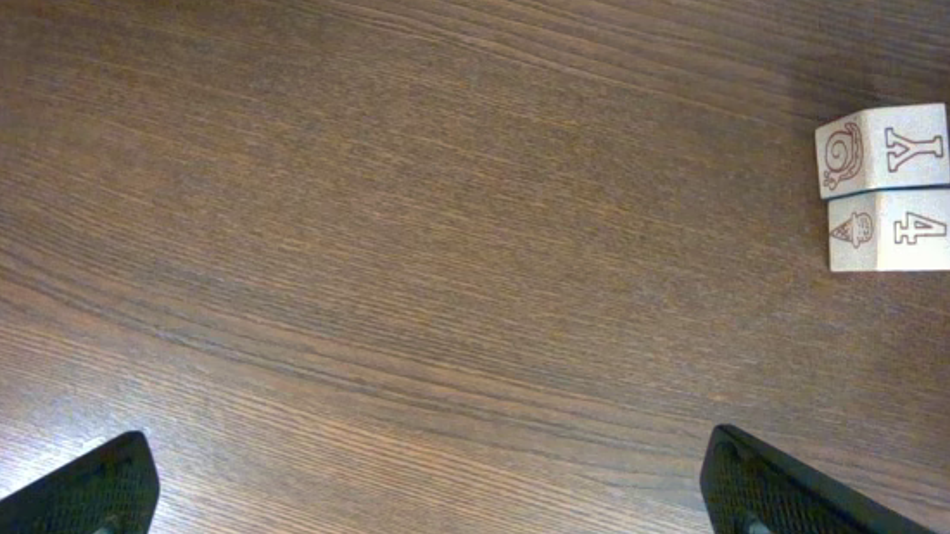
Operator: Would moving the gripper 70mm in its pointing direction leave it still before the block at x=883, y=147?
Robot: Yep.
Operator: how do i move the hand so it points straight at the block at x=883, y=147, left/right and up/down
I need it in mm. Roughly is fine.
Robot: Right: 170mm, up: 19mm.
